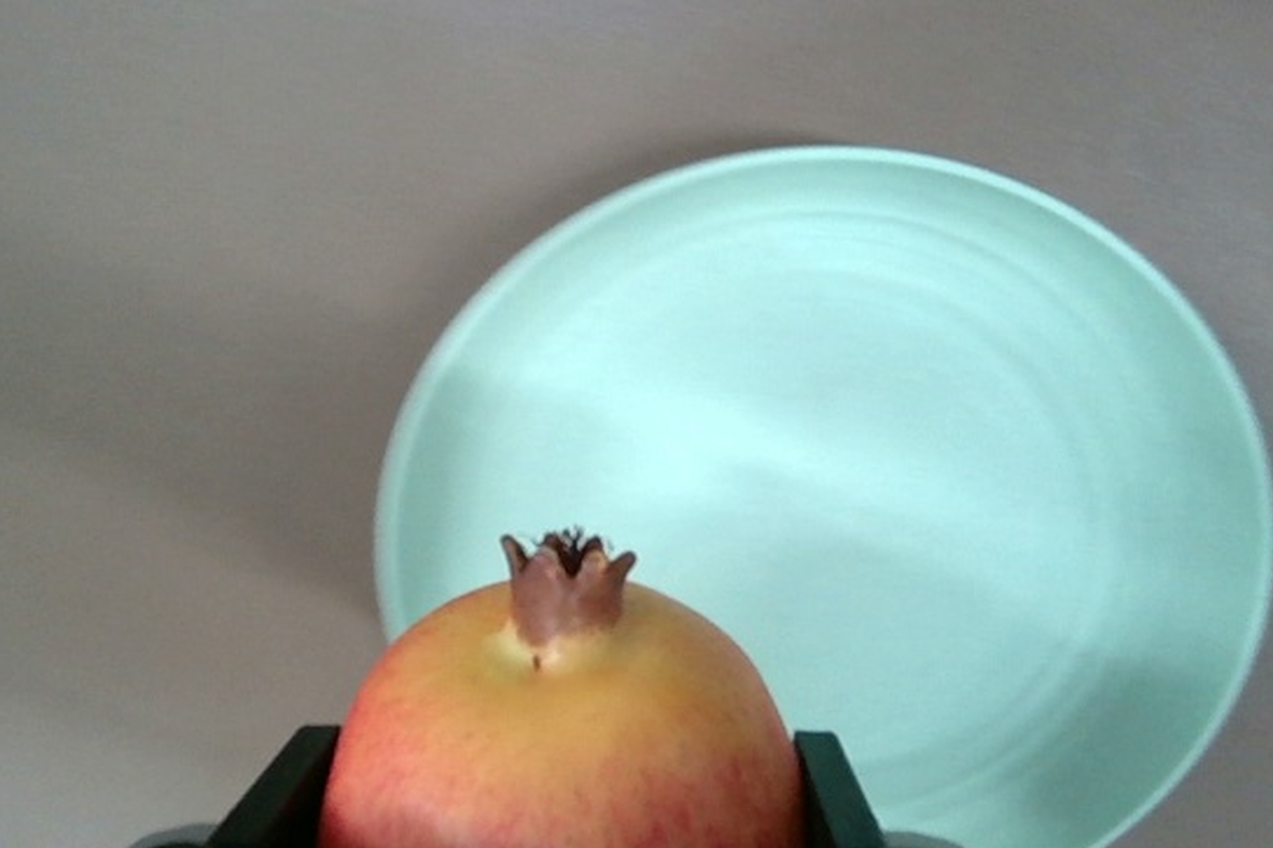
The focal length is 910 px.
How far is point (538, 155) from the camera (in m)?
0.230
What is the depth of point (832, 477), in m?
0.246
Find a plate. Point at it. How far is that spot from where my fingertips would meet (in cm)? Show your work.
Where the fingertips would meet: at (574, 762), depth ~ 16.4 cm
Plate: at (891, 412), depth ~ 23.9 cm
Forward = object depth - fingertip depth = 23.9 - 16.4 = 7.5 cm
Right of the fingertips ~ 7.9 cm
Down from the fingertips ~ -6.5 cm
Total distance = sqrt(forward**2 + right**2 + down**2) = sqrt(7.5**2 + 7.9**2 + (-6.5)**2) = 12.7 cm
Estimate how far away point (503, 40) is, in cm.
22.2
